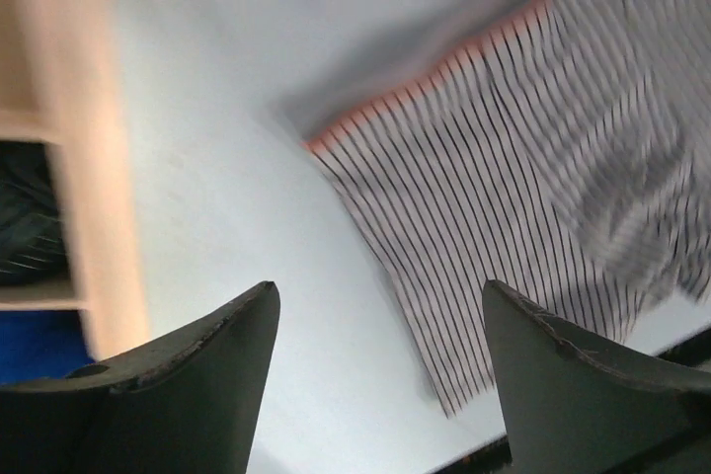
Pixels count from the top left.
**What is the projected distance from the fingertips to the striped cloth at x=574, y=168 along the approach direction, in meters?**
0.12 meters more.

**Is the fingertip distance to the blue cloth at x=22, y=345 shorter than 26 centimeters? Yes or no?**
yes

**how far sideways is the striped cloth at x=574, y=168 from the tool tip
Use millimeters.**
It's 122 millimeters right.

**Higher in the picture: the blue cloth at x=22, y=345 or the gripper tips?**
The gripper tips are higher in the picture.

